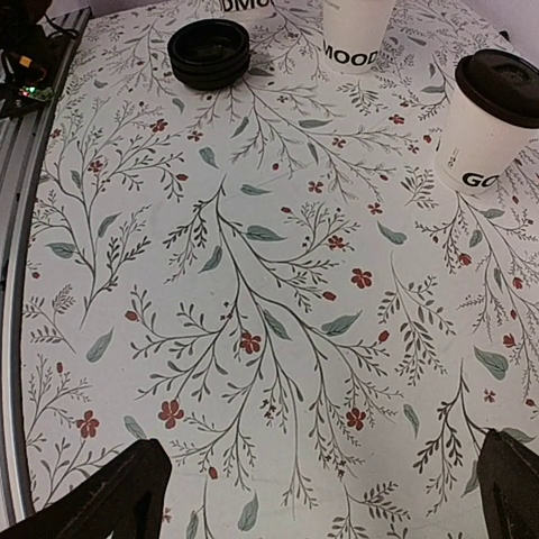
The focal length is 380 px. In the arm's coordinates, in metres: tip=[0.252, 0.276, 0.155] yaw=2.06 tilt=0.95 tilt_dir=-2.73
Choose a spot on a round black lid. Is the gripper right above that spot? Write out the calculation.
Round black lid: pixel (498, 79)
Spot straight below the gripper: (297, 461)
Error right in the picture ≈ 0.139 m
Error up in the picture ≈ 0.234 m
Picture right, in the arm's axes = (cos(yaw), sin(yaw)) = (cos(2.06), sin(2.06)) = (-0.470, 0.883)
Picture up, in the arm's axes = (-sin(yaw), cos(yaw)) = (-0.883, -0.470)
Move = error right × picture right + error up × picture up = 0.139 × (-0.470, 0.883) + 0.234 × (-0.883, -0.470) = (-0.272, 0.013) m
Goal = tip + move = (0.252, 0.276) + (-0.272, 0.013) = (-0.020, 0.289) m
Distance to move = √((-0.272)² + 0.013²) = 0.272 m
Lined up (within 0.02 m)? 0.272 ≥ 0.02, so no
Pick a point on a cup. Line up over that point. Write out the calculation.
Cup: pixel (502, 101)
Spot straight below the gripper: (297, 461)
Error right in the picture ≈ 0.142 m
Error up in the picture ≈ 0.219 m
Picture right, in the arm's axes = (cos(yaw), sin(yaw)) = (cos(2.06), sin(2.06)) = (-0.470, 0.883)
Picture up, in the arm's axes = (-sin(yaw), cos(yaw)) = (-0.883, -0.470)
Move = error right × picture right + error up × picture up = 0.142 × (-0.470, 0.883) + 0.219 × (-0.883, -0.470) = (-0.260, 0.022) m
Goal = tip + move = (0.252, 0.276) + (-0.260, 0.022) = (-0.008, 0.298) m
Distance to move = √((-0.260)² + 0.022²) = 0.261 m
Already lined up (within 0.02 m)? 0.261 ≥ 0.02, so no
